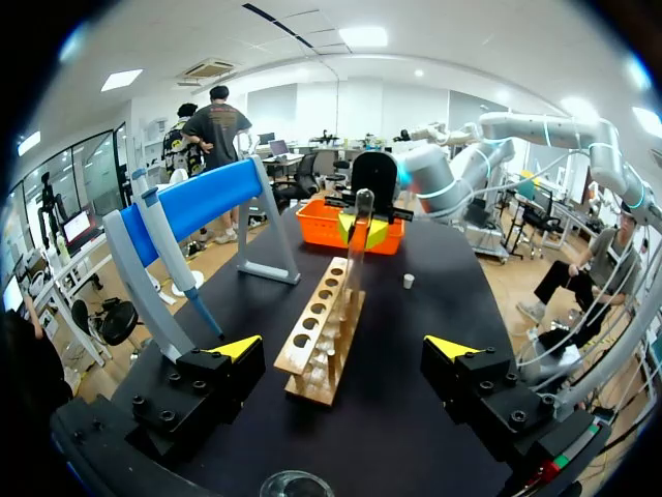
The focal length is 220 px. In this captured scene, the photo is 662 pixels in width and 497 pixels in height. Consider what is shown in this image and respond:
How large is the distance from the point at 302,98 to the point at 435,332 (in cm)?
577.0

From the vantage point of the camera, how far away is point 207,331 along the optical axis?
13.51 inches

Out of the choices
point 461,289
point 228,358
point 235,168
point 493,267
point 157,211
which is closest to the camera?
point 228,358

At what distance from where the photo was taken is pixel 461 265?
55.6 cm

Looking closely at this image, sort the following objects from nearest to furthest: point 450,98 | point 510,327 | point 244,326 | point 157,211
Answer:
point 157,211
point 244,326
point 510,327
point 450,98

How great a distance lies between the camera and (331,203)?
0.333 m

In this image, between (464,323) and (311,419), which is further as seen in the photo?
(464,323)

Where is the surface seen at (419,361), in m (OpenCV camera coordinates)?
(0.127, 0.167, 0.316)

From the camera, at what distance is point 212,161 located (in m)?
1.605

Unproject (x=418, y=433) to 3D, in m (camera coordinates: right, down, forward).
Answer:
(0.103, 0.233, 0.213)

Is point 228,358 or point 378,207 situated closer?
point 228,358

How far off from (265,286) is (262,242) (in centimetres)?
20.5

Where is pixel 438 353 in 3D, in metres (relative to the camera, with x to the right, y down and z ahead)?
(0.043, 0.042, 0.084)

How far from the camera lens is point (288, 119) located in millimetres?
4629

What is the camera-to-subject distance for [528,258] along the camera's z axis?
2.090 metres

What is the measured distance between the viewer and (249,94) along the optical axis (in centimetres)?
434.0

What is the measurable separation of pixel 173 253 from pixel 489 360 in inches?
10.40

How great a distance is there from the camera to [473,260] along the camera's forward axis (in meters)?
0.581

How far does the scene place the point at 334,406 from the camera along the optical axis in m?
0.255

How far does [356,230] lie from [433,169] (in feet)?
0.790

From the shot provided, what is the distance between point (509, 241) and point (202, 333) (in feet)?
10.901

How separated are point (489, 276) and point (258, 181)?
213.4 centimetres
